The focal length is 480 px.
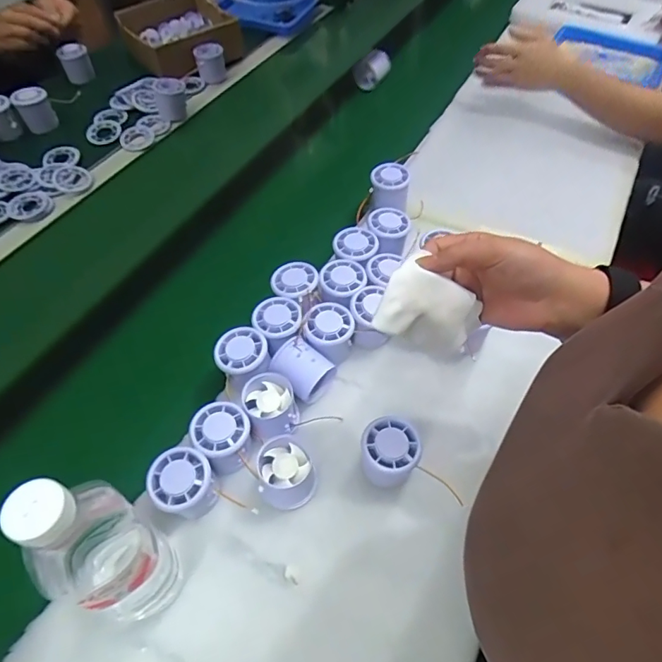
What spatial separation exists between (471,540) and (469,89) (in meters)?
0.87

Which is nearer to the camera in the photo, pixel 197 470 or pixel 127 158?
pixel 197 470

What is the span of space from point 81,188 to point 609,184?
2.854 feet

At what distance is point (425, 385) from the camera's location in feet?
1.82

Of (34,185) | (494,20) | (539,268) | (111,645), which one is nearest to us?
(539,268)

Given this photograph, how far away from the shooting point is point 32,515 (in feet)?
0.81

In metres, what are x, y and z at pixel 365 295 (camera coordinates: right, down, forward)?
(0.040, -0.041, 0.550)

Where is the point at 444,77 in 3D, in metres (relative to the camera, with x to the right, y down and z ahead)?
(0.290, -0.645, 1.215)

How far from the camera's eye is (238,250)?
821 mm

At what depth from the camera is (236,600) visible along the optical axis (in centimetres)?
42.4

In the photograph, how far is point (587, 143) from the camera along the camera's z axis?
0.84 metres

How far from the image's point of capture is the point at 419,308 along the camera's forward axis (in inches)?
12.74

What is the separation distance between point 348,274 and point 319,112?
1.632 feet

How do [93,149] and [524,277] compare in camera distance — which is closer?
[524,277]

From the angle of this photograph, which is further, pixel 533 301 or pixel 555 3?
pixel 555 3

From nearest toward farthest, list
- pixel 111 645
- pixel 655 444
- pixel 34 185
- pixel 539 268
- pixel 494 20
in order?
1. pixel 655 444
2. pixel 539 268
3. pixel 111 645
4. pixel 34 185
5. pixel 494 20

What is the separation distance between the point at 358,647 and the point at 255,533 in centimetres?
13.2

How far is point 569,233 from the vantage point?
2.606 ft

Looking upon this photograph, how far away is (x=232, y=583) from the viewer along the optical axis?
1.416ft

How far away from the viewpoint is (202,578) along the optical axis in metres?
0.43

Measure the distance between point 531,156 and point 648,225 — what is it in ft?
1.21

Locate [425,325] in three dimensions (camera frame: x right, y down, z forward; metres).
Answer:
(0.066, -0.004, 0.330)

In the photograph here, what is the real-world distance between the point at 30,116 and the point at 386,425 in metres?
0.82
